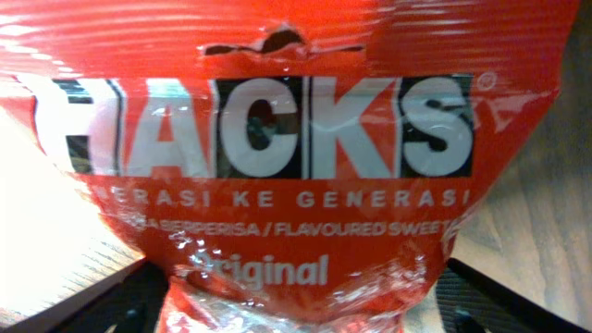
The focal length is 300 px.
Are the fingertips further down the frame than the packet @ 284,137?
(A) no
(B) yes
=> B
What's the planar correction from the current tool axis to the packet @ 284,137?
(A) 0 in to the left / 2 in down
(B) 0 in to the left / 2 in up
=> B
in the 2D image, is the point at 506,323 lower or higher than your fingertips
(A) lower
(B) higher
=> A
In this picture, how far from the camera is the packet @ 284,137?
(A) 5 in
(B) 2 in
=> B
